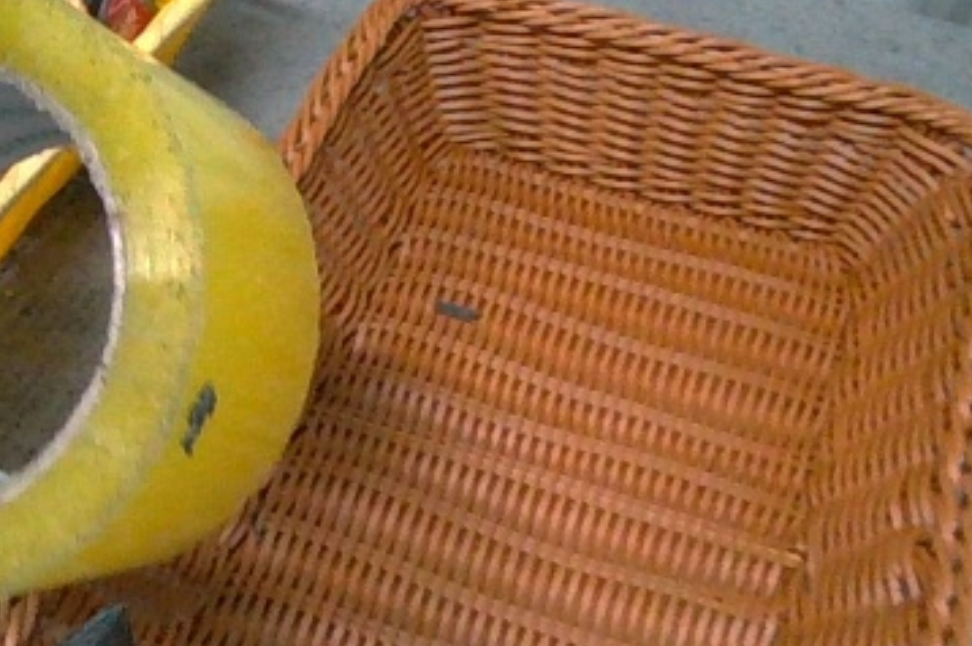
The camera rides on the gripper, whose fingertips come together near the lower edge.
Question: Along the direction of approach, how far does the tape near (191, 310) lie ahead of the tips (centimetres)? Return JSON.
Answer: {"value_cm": 7.8}

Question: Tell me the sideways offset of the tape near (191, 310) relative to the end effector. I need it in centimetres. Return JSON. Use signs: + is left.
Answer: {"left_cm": 5.3}

